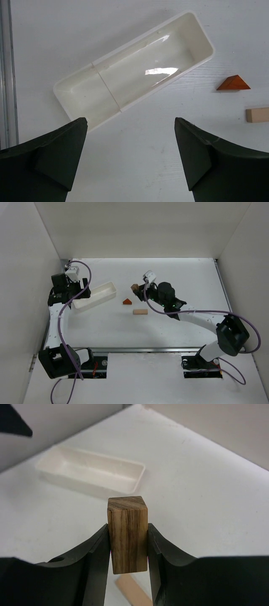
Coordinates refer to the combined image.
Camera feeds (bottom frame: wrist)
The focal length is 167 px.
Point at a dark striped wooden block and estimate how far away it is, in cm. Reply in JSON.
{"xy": [127, 534], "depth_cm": 13.0}
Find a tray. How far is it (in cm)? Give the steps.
Position in the image: (50, 462)
Opposite edges: (84, 493), (93, 452)
Span in the image = sqrt((93 - 84)^2 + (493 - 452)^2) = 42 px
True span ≈ 10.9 cm
Distance from the camera = focal length * true span / span in the image = 167 * 10.9 / 42 = 43.3 cm
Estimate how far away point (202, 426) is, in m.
0.525
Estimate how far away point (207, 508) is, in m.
0.399
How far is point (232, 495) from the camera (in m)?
0.415
